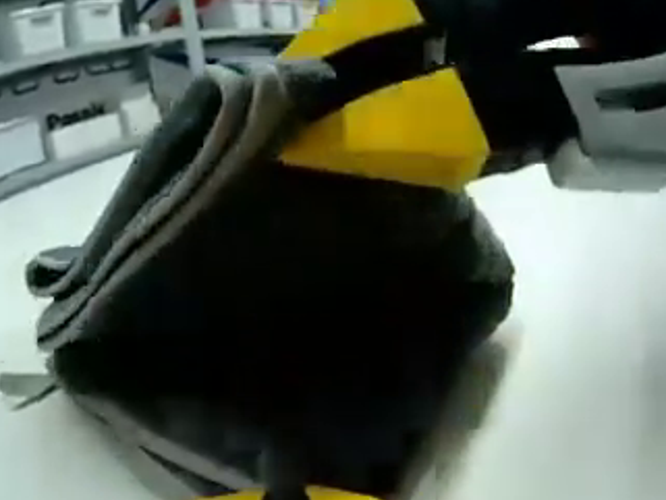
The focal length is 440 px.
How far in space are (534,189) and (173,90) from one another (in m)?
3.117

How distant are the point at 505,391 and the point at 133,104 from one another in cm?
277.5

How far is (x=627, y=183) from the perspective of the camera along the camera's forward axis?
0.296 ft

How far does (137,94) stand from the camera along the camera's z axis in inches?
103.01

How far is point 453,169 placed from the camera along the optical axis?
95 millimetres

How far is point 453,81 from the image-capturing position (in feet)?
0.303

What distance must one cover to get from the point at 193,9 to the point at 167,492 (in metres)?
2.785

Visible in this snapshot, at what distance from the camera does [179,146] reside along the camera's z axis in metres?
0.102

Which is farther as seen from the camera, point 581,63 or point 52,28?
point 52,28

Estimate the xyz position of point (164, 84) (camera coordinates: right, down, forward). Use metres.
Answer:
(-1.188, -1.249, 2.914)

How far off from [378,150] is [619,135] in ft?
0.190

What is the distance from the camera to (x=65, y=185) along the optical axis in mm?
781

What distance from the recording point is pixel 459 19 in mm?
99

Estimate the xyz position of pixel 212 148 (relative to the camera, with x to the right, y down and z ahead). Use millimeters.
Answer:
(-26, -23, 93)

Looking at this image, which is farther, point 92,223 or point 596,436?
point 92,223

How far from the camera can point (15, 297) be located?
0.297 meters

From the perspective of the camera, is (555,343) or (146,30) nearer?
(555,343)
